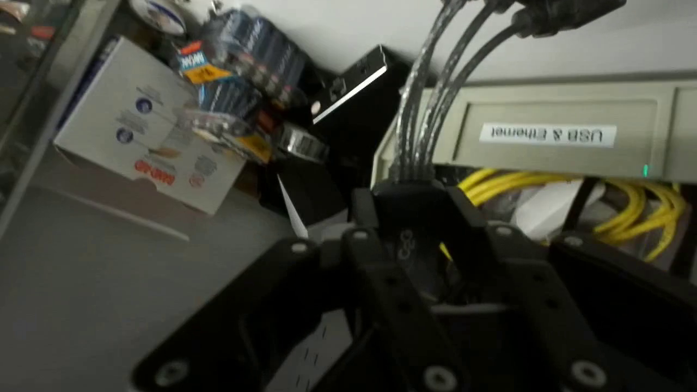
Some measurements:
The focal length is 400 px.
Q: How far into the scene is pixel column 255, row 22, counting from the camera?
(a) 145.2 cm
(b) 275.8 cm
(c) 40.2 cm
(d) 76.4 cm
A: (c) 40.2 cm
